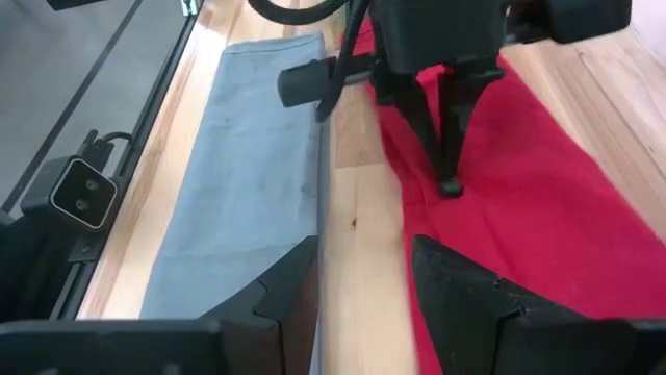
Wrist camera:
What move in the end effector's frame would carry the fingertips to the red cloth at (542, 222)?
Move the gripper 4.5in right, 1.3in down and 3.4in forward.
